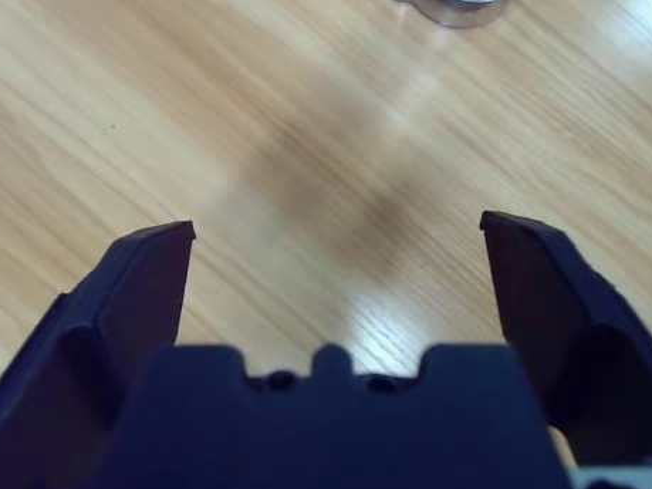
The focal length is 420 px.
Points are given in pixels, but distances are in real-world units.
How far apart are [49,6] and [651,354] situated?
322 mm

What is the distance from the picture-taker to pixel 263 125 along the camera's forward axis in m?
0.24

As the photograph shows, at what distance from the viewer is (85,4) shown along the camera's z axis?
0.809 ft

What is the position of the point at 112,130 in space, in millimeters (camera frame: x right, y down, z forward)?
(-122, -65, 242)

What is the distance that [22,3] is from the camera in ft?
0.81

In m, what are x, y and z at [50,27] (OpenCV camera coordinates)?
(-0.161, -0.127, 0.246)

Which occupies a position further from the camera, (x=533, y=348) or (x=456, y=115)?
(x=456, y=115)

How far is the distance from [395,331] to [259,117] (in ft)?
0.47

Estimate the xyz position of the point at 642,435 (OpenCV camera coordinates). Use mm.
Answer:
(50, 30, 65)

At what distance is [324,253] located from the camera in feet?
0.78

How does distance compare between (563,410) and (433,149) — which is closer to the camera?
(563,410)

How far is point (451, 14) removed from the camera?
0.23 meters

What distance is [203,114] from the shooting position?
0.24 m

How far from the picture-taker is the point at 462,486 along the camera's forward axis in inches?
1.69

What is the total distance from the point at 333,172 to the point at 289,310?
0.08m

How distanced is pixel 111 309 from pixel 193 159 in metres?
0.18

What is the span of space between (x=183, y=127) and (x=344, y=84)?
95 millimetres

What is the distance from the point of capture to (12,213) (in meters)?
0.24

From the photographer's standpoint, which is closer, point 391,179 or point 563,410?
point 563,410

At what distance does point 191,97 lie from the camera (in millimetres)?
243

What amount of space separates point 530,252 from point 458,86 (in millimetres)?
176
